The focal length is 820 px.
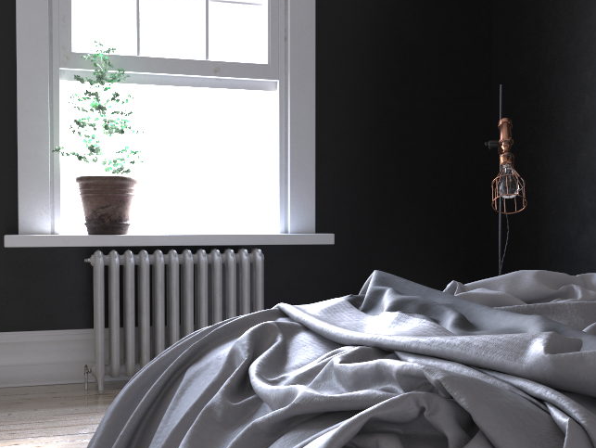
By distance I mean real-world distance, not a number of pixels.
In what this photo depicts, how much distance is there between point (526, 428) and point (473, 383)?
12 centimetres

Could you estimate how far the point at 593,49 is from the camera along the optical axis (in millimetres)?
4878

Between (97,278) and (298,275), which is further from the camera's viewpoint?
(298,275)

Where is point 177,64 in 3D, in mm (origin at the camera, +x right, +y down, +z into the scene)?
(-747, -987, 5126)

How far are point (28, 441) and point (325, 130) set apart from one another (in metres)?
2.84

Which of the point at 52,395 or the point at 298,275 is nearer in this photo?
the point at 52,395

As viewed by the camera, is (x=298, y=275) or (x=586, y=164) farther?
(x=298, y=275)

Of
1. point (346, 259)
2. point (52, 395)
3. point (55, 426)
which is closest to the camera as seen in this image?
point (55, 426)

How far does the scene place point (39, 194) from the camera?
4845 mm

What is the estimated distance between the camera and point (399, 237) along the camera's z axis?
18.8 ft

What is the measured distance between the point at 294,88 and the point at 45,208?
68.0 inches

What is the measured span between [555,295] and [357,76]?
3.12 metres

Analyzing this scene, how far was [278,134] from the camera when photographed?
5.34 metres

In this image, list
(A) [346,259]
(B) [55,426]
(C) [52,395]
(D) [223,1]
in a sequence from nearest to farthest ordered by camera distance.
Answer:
(B) [55,426]
(C) [52,395]
(D) [223,1]
(A) [346,259]

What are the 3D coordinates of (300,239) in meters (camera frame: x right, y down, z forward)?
(0.02, 0.10, 5.18)

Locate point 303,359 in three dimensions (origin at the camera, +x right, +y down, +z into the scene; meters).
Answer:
(0.01, 0.35, 2.14)

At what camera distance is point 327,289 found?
5.56 meters

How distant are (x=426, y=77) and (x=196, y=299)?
225cm

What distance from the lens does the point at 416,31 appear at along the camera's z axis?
576cm

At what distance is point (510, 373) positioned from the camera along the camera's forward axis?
1534 mm

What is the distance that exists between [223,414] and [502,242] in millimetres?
4227

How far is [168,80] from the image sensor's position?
16.9 ft

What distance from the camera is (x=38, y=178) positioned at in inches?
191
